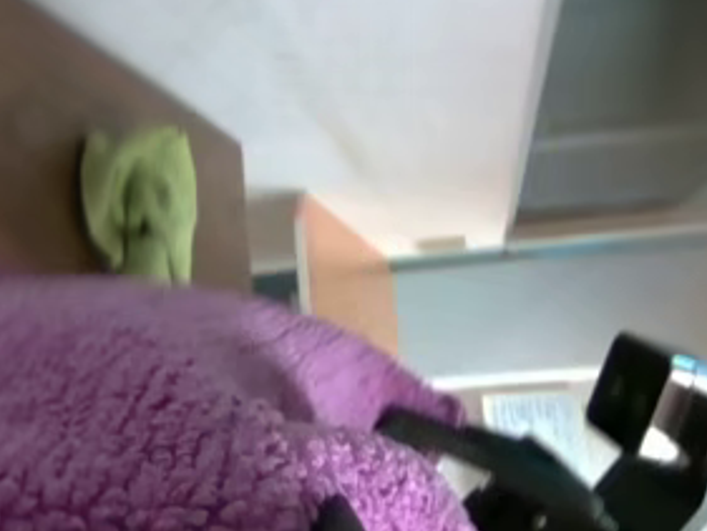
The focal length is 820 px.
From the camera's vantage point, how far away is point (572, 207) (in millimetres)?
2296

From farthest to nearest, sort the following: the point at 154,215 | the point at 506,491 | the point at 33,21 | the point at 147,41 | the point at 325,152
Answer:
the point at 325,152 → the point at 147,41 → the point at 154,215 → the point at 33,21 → the point at 506,491

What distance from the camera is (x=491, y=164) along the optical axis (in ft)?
4.50

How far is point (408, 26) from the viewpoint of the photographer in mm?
723

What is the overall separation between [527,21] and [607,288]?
2.83 m

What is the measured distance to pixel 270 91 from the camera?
2.781ft

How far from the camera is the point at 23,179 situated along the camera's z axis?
517 millimetres

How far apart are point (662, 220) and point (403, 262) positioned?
1261 millimetres

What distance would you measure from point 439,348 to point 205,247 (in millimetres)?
2738

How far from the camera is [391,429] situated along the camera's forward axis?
286 mm

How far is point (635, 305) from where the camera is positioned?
3.42 m

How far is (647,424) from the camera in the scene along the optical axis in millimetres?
301

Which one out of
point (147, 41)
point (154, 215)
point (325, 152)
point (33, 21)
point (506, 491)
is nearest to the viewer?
point (506, 491)

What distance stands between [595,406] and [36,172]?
0.39m

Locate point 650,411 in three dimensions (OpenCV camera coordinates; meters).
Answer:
(0.105, 0.052, 0.302)

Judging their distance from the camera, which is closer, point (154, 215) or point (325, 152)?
point (154, 215)

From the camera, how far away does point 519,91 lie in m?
0.97

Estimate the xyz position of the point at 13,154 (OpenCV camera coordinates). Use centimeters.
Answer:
(-21.8, -7.1, 50.5)

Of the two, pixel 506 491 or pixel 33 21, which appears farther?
pixel 33 21

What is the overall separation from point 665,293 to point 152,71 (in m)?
3.04

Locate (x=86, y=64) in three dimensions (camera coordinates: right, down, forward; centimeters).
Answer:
(-21.0, -15.8, 62.3)

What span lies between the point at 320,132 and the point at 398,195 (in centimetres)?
54.4

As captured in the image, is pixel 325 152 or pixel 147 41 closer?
pixel 147 41
